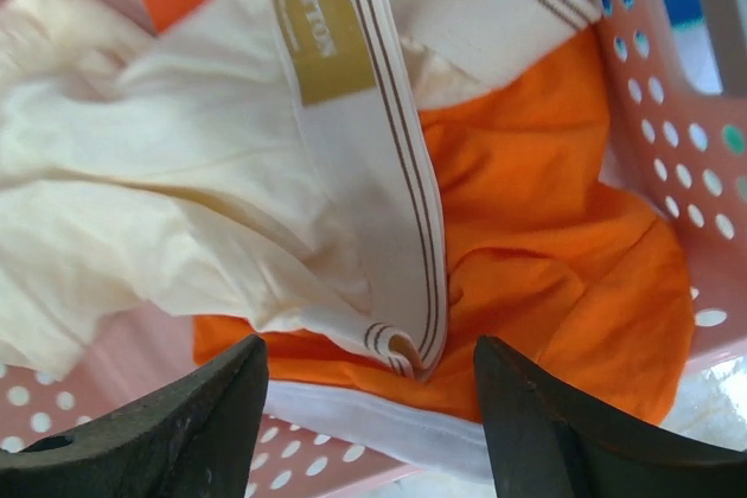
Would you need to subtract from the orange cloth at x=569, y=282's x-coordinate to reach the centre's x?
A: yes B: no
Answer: A
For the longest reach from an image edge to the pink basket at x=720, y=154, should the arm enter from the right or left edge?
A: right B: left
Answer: B
